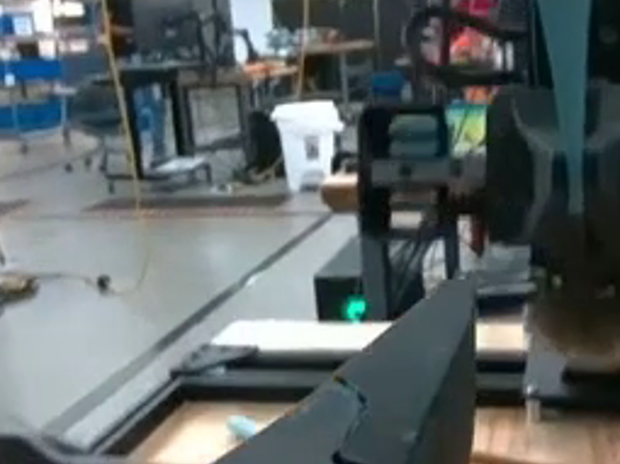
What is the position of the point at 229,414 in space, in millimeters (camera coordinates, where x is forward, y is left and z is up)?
(702, 62, -152)

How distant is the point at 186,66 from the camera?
219.34 inches

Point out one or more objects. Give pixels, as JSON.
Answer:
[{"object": "handle", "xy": [560, 3]}]

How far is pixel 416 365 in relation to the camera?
0.253 ft

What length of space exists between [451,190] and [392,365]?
242mm

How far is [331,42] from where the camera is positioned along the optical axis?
17.941 feet

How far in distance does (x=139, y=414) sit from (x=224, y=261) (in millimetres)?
3533

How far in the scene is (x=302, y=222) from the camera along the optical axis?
4873 mm

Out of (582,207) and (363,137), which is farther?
(363,137)

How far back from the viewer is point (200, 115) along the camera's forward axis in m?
5.874

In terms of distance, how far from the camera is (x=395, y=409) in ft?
0.227

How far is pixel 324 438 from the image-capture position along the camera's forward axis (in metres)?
0.065

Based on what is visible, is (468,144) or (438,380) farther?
(468,144)

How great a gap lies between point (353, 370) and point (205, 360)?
718 mm

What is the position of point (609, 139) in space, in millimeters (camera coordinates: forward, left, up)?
(255, -102, 31)

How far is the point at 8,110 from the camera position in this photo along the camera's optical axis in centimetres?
578.3

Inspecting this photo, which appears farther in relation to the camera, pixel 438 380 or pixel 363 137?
pixel 363 137

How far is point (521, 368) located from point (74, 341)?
2.939 meters
